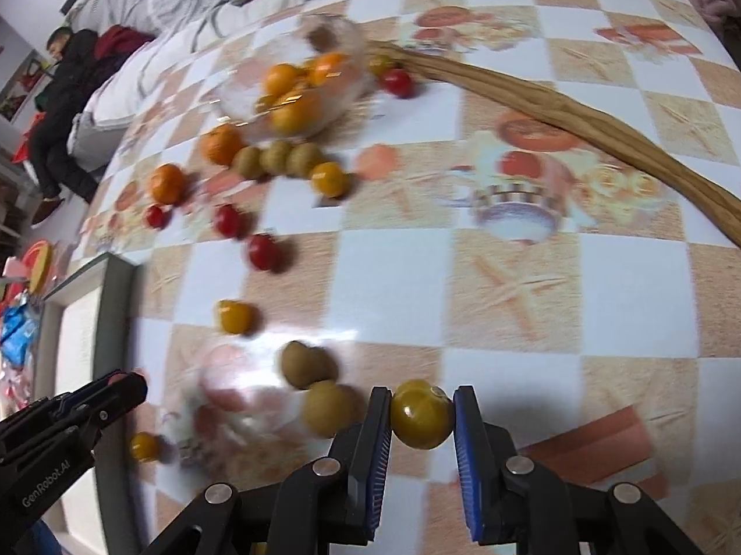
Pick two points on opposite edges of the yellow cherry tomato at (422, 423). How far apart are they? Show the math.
Real size ~ 2.3 cm
Opposite edges: (422, 379), (422, 449)
Size in pixels = 449 - 379 = 70 px
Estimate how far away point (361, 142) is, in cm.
22.1
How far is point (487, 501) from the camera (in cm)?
6.7
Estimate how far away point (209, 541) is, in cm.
4.7
